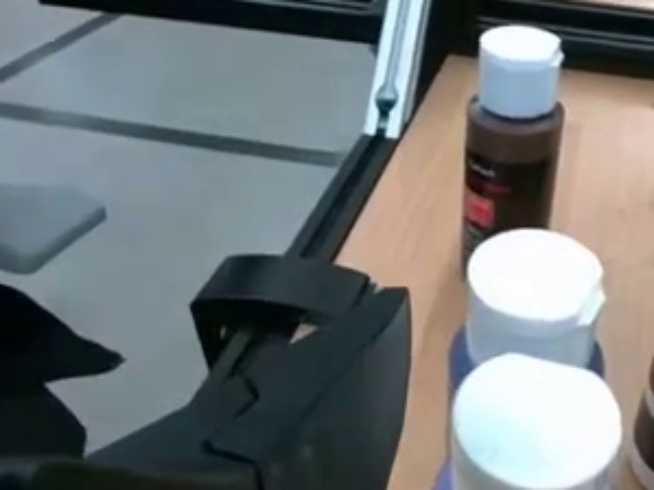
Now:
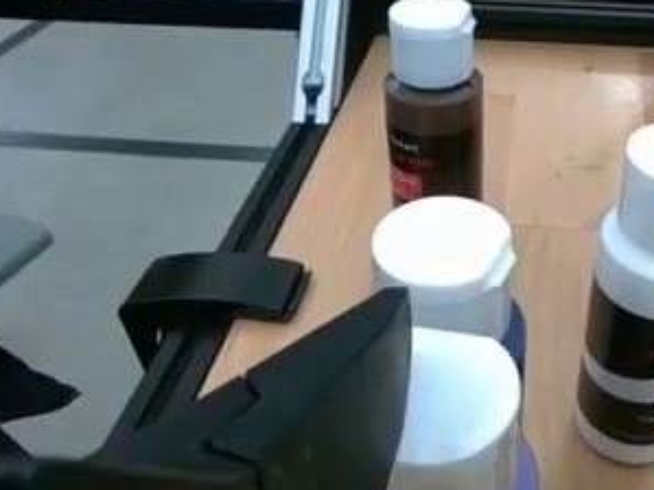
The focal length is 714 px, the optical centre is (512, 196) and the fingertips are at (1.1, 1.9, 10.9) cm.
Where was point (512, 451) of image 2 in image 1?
[606, 487]
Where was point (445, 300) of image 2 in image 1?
[536, 334]
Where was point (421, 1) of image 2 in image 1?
[512, 31]
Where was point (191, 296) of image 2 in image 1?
[260, 297]
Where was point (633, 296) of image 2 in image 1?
out of view
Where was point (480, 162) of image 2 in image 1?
[552, 193]
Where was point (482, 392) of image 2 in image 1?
[581, 426]
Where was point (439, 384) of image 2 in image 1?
[536, 416]
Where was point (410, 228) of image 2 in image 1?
[506, 258]
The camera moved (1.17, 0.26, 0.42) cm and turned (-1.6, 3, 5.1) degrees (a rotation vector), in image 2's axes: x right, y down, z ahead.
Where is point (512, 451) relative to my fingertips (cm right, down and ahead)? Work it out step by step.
Match in image 1: (606, 487)
Lens distortion: small
Corrected for the turn = (606, 487) rotated by (1.6, -3, -5.1) degrees = (592, 455)
Shift in x = 592 - 512 = 80 px
Pixels from centre = 592 - 512 = 80 px
Depth = (focal length * move right - pixels from centre * move ahead) / shift = (714 * 1.17 - 80 * 0.42) / 80 = (835.38 - 33.6) / 80 = 801.78 / 80 = 10.0 cm
Right of the camera = (x - centre x) * depth / focal length = (512 - 512) * 10.0 / 714 = 0.0 cm
Down from the camera = (y - centre y) * depth / focal length = (451 - 196) * 10.0 / 714 = 3.6 cm
Offset = (right, down, depth) - fingertips = (0.0, 3.6, 10.0) - (1.1, 1.9, 10.9) = (-1.1, 1.7, -0.9) cm
Would the fingertips close on that exact spot? maybe
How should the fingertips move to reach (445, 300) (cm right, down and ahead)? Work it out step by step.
Match in image 1: (536, 334)
Lens distortion: small
Corrected for the turn = (536, 334) rotated by (1.6, -3, -5.1) degrees = (510, 312)
Shift in x = 510 - 445 = 65 px
Pixels from centre = 510 - 512 = -2 px
Depth = (focal length * move right - pixels from centre * move ahead) / shift = (714 * 1.17 - (-2) * 0.42) / 65 = (835.38 - (-0.84)) / 65 = 836.22 / 65 = 12.9 cm
Right of the camera = (x - centre x) * depth / focal length = (445 - 512) * 12.9 / 714 = -1.2 cm
Down from the camera = (y - centre y) * depth / focal length = (300 - 196) * 12.9 / 714 = 1.9 cm
Offset = (right, down, depth) - fingertips = (-1.2, 1.9, 12.9) - (1.1, 1.9, 10.9) = (-2.3, 0.0, 2.0) cm
Would the fingertips close on that exact spot? no
